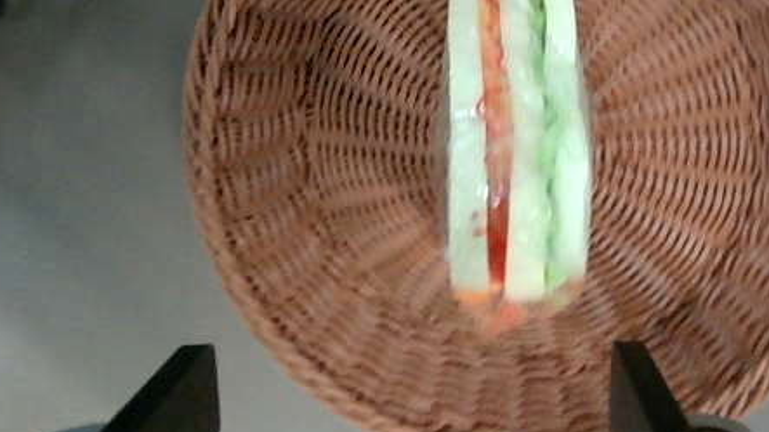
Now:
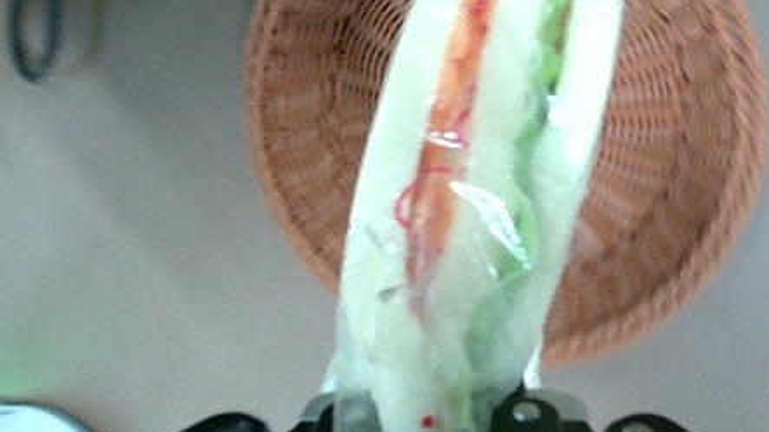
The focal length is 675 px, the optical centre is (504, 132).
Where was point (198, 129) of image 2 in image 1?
[138, 235]
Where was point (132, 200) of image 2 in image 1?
[66, 340]
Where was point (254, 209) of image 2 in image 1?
[226, 323]
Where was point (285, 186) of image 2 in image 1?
[263, 290]
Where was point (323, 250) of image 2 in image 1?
[327, 364]
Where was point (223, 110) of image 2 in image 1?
[166, 205]
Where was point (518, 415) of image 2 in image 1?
on the gripper
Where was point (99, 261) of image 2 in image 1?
[33, 425]
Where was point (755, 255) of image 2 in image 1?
out of view
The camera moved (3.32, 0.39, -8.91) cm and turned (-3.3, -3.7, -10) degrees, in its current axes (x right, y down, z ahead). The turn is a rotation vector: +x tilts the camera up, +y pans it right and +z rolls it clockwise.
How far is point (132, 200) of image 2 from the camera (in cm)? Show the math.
Match in image 1: (66, 340)
Lens distortion: small
Without the rotation = (66, 340) rotated by (3.3, 3.7, 10) degrees = (106, 220)
Parallax in x = 106 - 132 = -26 px
Pixels from centre = 106 - 504 = -398 px
Depth = (focal length * move right - pixels from centre * move ahead) / parallax = (675 * 3.32 - (-398) * (-8.91)) / (-26) = (2241 - 3546.18) / (-26) = -1305.18 / (-26) = 50.2 cm
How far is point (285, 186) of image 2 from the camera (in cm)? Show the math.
Match in image 1: (263, 290)
Lens distortion: small
Without the rotation = (263, 290) rotated by (3.3, 3.7, 10) degrees = (294, 208)
Parallax in y = 208 - 186 = 22 px
Pixels from centre = 208 - 132 = 76 px
Depth = (focal length * move down - pixels from centre * move ahead) / parallax = (675 * 0.39 - 76 * (-8.91)) / 22 = (263.25 - (-677.16)) / 22 = 940.41 / 22 = 42.7 cm
